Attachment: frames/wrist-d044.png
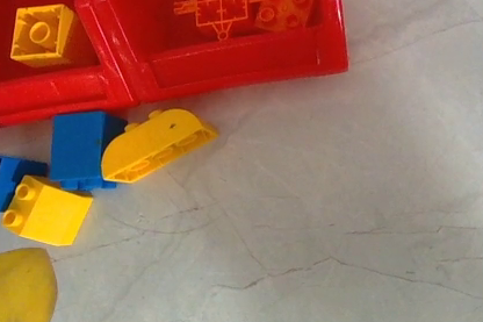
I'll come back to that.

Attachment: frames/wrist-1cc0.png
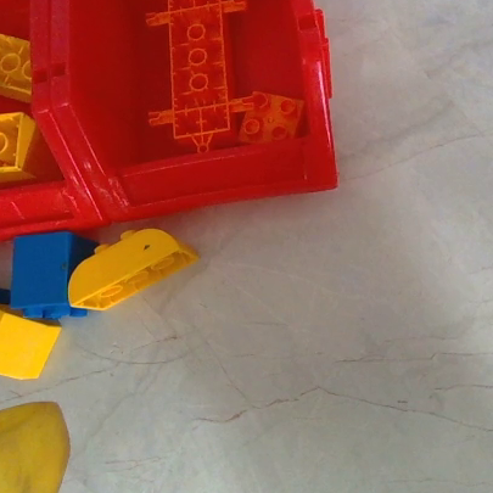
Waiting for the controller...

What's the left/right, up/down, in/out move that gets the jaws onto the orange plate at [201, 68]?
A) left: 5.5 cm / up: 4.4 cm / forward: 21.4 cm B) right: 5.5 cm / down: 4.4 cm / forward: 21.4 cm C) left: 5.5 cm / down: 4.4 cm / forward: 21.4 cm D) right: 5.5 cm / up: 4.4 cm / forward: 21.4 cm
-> A)
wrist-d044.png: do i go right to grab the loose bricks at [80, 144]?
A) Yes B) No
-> B)
